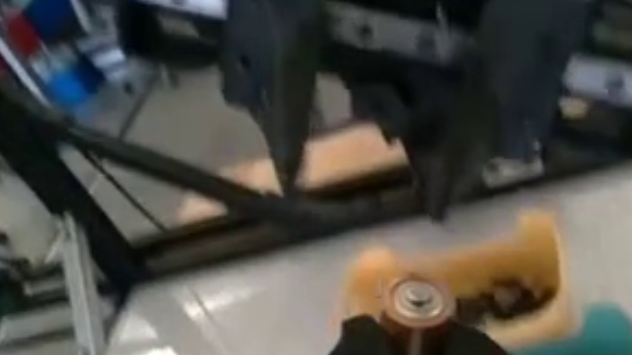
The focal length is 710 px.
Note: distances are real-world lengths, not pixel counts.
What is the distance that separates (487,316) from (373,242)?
0.589 feet

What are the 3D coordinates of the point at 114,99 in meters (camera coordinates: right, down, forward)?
(-1.060, -0.408, 3.817)

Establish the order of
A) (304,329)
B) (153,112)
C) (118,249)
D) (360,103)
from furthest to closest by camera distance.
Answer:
1. (153,112)
2. (118,249)
3. (304,329)
4. (360,103)

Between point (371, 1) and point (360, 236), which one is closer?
point (371, 1)

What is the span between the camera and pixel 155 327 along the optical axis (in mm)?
704

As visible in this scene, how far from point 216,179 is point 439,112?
45.8 centimetres

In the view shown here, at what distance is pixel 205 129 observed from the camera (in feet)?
10.12

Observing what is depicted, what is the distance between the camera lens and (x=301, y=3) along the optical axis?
20.3 cm

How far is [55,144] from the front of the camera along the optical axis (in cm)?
67.3

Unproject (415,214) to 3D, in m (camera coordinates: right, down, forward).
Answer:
(0.093, 0.035, 0.652)

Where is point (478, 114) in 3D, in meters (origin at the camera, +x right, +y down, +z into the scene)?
(0.048, -0.018, 0.207)

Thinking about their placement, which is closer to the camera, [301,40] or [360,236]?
[301,40]

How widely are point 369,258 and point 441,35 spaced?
33.1cm

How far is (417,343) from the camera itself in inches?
3.80

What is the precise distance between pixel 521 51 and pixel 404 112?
5.1 centimetres

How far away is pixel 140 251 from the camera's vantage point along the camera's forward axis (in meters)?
0.78

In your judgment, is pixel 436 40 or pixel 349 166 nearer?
pixel 436 40

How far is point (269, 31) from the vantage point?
207mm

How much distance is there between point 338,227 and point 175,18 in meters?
0.46

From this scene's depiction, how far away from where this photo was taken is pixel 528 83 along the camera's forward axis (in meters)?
0.21

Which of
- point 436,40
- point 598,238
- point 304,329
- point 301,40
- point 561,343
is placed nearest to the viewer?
point 301,40

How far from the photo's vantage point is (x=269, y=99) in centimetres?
21.2

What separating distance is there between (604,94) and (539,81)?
0.03 m
